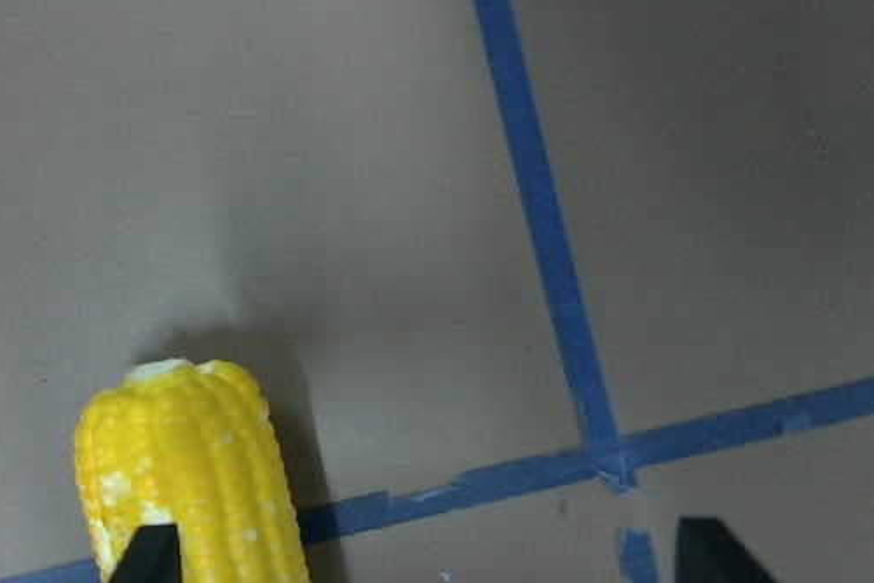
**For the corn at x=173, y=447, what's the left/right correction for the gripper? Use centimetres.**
Left by 5.4 cm.

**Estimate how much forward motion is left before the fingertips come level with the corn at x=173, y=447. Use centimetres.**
Approximately 2.3 cm.

